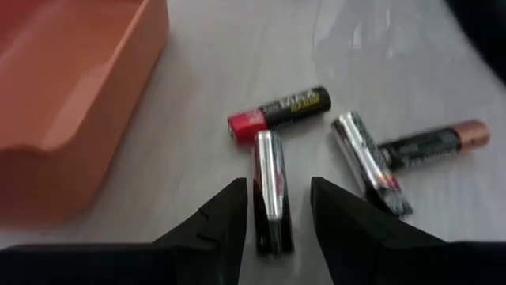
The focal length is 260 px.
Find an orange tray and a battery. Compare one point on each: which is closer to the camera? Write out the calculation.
Orange tray: pixel (81, 46), depth ~ 14.8 cm
Battery: pixel (306, 103), depth ~ 12.1 cm
Comparison: 12.1 < 14.8
Closer to the camera: battery
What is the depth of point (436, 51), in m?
0.152
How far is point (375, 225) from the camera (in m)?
0.065
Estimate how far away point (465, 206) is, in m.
0.111
